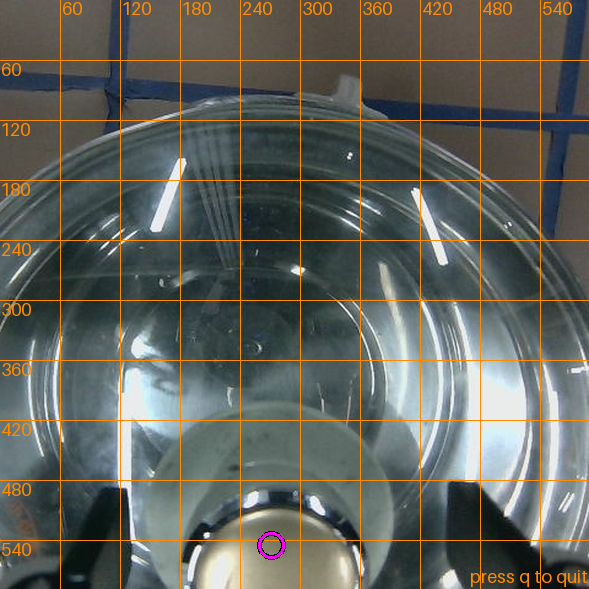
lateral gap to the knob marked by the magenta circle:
0.005 m left
